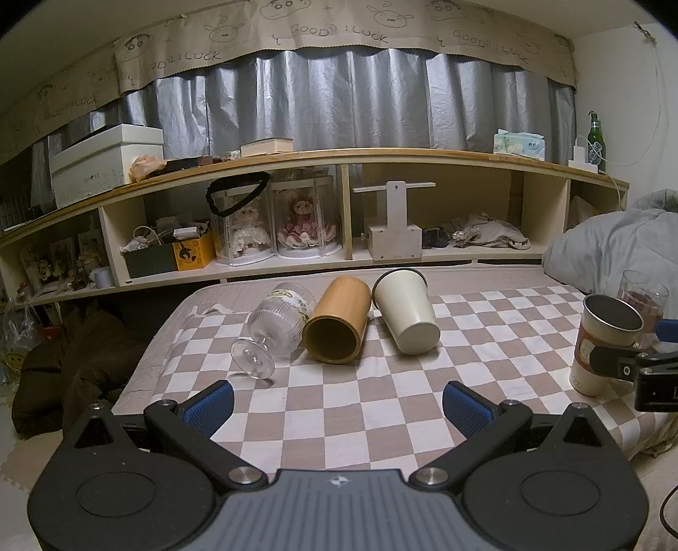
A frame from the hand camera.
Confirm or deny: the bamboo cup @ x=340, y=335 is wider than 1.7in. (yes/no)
yes
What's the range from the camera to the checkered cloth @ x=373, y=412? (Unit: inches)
12.3
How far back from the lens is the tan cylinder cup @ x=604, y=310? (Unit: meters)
0.283
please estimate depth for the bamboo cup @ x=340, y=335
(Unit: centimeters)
41.4
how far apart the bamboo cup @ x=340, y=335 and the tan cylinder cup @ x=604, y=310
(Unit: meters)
0.348
